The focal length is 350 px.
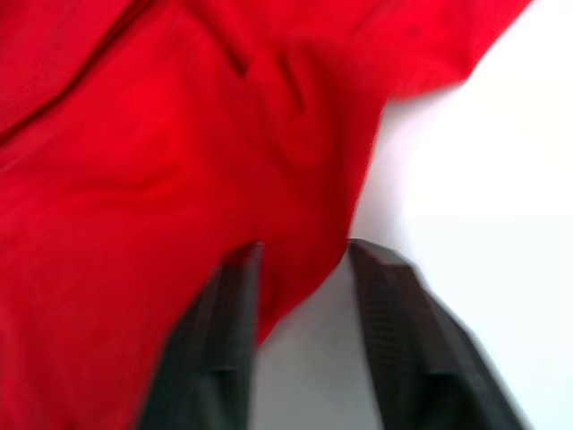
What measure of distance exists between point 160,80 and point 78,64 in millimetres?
32

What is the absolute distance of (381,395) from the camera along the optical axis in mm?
75

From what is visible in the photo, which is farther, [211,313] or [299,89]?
[299,89]

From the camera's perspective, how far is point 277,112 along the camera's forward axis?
105mm

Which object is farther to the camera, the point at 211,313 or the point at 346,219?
the point at 346,219

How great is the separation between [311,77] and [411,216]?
50 mm

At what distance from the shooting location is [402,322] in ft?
0.22

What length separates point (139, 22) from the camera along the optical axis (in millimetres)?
126

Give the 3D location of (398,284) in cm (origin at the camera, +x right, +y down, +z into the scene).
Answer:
(2.3, 1.4, 7.0)

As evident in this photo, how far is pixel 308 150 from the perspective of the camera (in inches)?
3.95

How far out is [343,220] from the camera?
0.318 feet

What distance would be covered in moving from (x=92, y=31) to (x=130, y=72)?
0.02 meters

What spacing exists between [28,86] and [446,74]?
0.14 meters

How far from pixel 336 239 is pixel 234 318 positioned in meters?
0.04

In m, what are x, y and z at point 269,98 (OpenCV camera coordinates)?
(-0.005, -0.035, 0.106)

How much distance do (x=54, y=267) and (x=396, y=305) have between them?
0.11m

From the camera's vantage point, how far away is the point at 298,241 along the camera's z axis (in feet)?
0.32

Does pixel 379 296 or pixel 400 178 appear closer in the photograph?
pixel 379 296

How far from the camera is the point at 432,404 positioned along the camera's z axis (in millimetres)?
65

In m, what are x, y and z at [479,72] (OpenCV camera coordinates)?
(0.060, -0.044, 0.108)

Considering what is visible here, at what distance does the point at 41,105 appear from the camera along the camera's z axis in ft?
0.42
